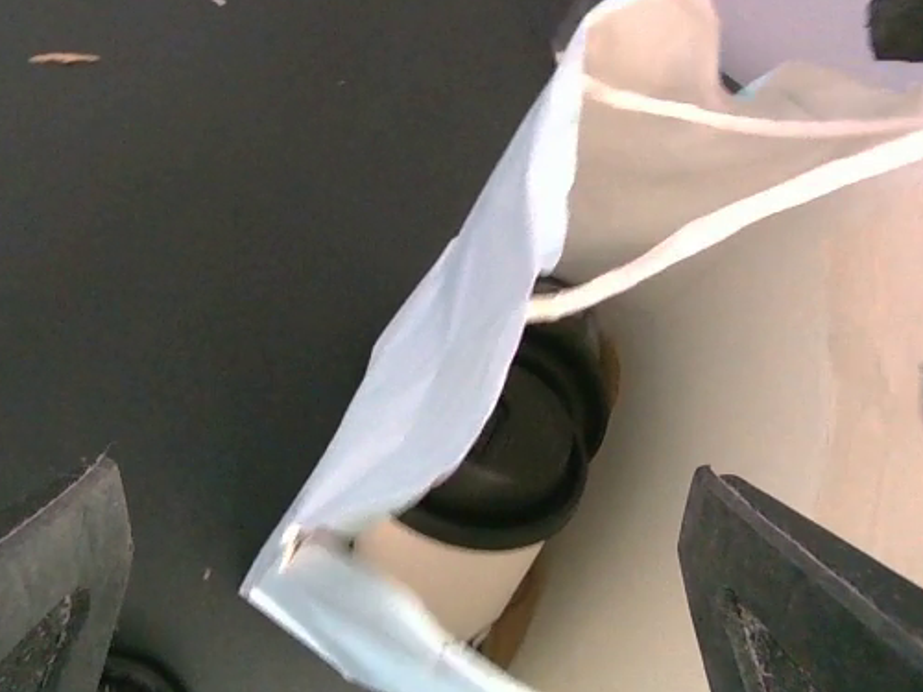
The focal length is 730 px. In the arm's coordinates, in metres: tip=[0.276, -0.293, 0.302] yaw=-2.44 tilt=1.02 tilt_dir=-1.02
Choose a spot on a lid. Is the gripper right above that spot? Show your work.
Lid: at (517, 486)
Going straight down, the gripper lands at: (262, 649)
Error right in the image ~ 0.071 m
Error up in the image ~ 0.042 m
Image right, in the arm's axes = (cos(yaw), sin(yaw)) = (cos(-2.44), sin(-2.44)) = (-0.764, -0.645)
Image up, in the arm's axes = (-sin(yaw), cos(yaw)) = (0.645, -0.764)
Move = error right * image right + error up * image up = 0.071 * (-0.764, -0.645) + 0.042 * (0.645, -0.764) = (-0.027, -0.078) m
New position = tip + move = (0.276, -0.293) + (-0.027, -0.078) = (0.249, -0.371) m
Length of the move = sqrt((-0.027)**2 + (-0.078)**2) = 0.083 m
Lined up (within 0.02 m)? 0.083 >= 0.02, so no
